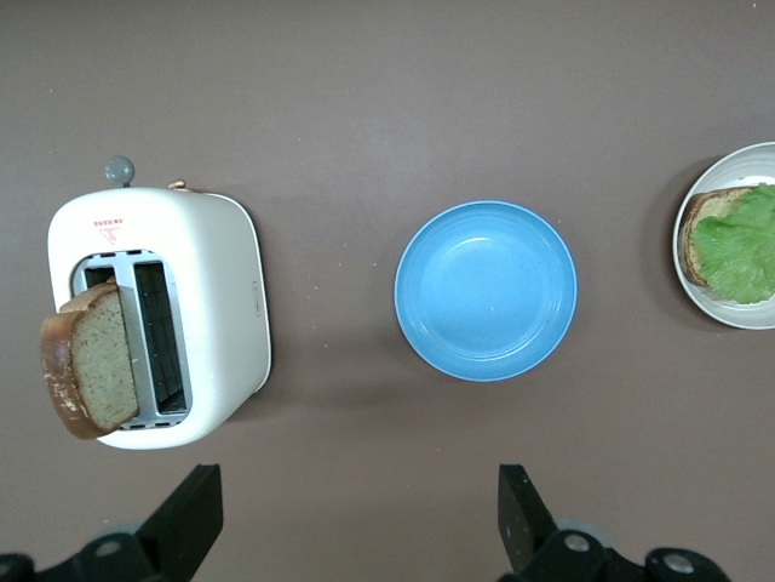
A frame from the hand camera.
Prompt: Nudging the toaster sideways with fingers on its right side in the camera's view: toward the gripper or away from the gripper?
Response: away from the gripper

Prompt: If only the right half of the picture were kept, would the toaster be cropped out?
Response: yes

